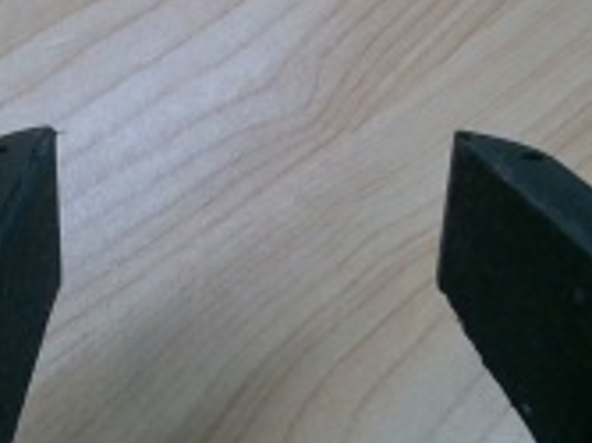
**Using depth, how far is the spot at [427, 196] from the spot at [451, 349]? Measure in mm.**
31

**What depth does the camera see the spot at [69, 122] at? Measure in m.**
0.142

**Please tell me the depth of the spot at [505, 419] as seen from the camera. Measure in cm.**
14.3

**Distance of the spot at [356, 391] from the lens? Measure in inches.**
5.4

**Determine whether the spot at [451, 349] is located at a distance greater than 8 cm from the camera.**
Yes

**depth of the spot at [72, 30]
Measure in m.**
0.151

